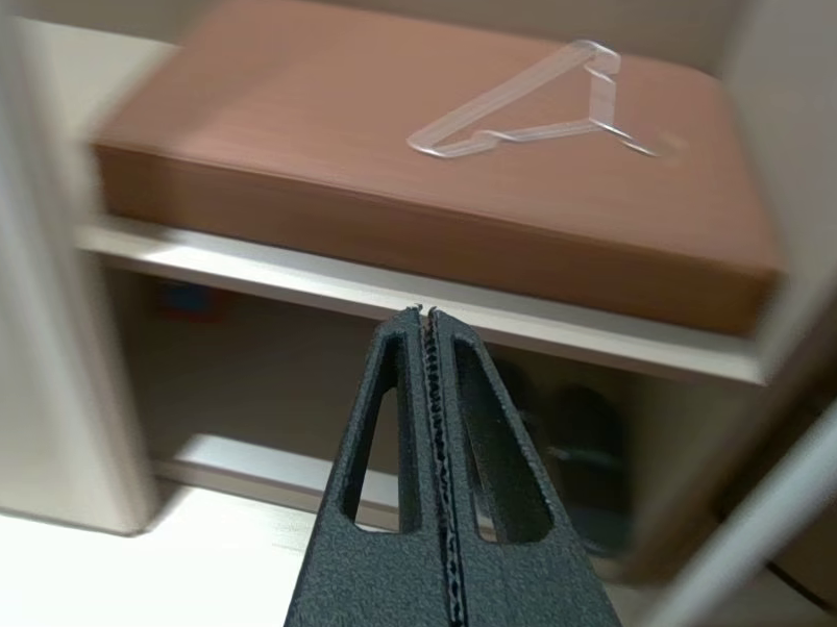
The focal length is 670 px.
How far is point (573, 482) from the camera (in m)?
0.940
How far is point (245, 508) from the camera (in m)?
0.982
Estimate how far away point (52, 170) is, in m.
0.560
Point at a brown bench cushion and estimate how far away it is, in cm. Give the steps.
Position in the image: (251, 147)
Endpoints: (136, 89), (765, 211)
Span in pixels = √((765 - 136)² + (211 - 89)²) = 641 px
True span ≈ 68.2 cm
Depth = focal length · true span / span in pixels = 670 · 68.2 / 641 = 71.3 cm
